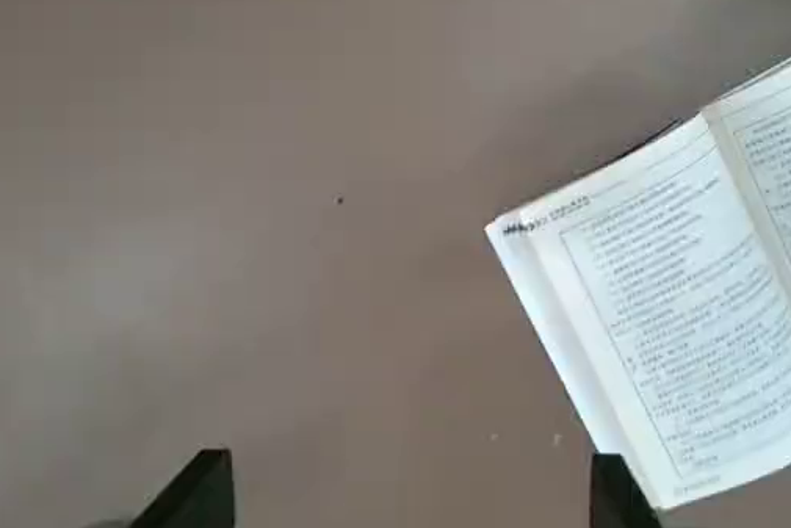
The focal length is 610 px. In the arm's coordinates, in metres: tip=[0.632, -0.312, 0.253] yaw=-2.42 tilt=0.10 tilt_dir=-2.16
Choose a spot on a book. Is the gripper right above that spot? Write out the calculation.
Book: pixel (729, 285)
Going straight down, the gripper lands at: (403, 301)
Gap right in the image ≈ 0.209 m
Gap up in the image ≈ 0.012 m
Image right, in the arm's axes = (cos(yaw), sin(yaw)) = (cos(-2.42), sin(-2.42)) = (-0.751, -0.661)
Image up, in the arm's axes = (-sin(yaw), cos(yaw)) = (0.661, -0.751)
Move = gap right × image right + gap up × image up = 0.209 × (-0.751, -0.661) + 0.012 × (0.661, -0.751) = (-0.149, -0.147) m
Target = tip + move = (0.632, -0.312) + (-0.149, -0.147) = (0.483, -0.459) m
Length of the move = √((-0.149)² + (-0.147)²) = 0.209 m
Lined up (within 0.02 m)? 0.209 ≥ 0.02, so no
